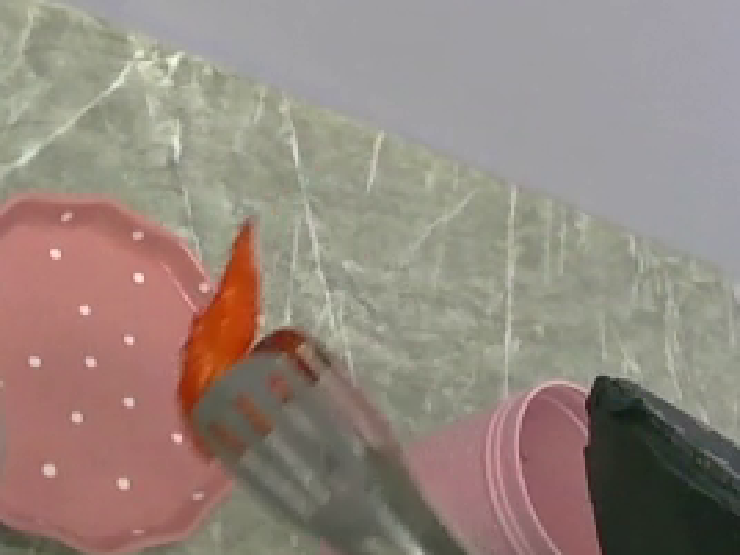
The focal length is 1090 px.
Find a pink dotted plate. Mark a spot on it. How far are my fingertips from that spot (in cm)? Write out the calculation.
Where the fingertips would meet: pixel (273, 395), depth ≈ 14.9 cm
Pink dotted plate: pixel (73, 294), depth ≈ 58.3 cm
Ahead = object depth - fingertip depth = 58.3 - 14.9 = 43.4 cm
Right of the fingertips ≈ -12.5 cm
Down from the fingertips ≈ -0.3 cm
Straight-line distance = √(ahead² + right² + down²) = √(43.4² + (-12.5)² + (-0.3)²) = 45.2 cm
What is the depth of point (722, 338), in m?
1.039
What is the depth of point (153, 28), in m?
0.716
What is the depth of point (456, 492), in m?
0.562
